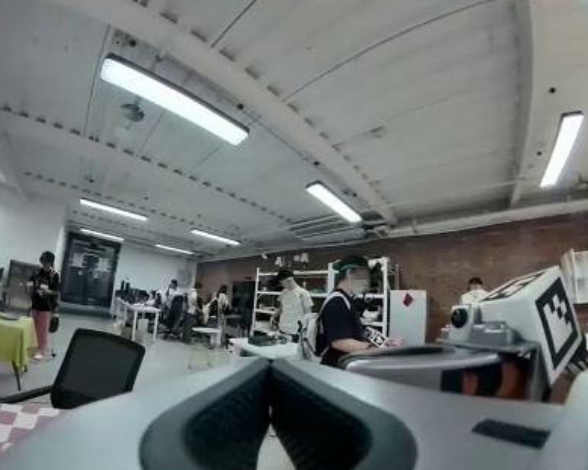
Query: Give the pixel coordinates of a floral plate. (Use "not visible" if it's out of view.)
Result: not visible
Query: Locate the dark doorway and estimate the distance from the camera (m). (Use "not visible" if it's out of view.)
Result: (91, 271), 4.14 m
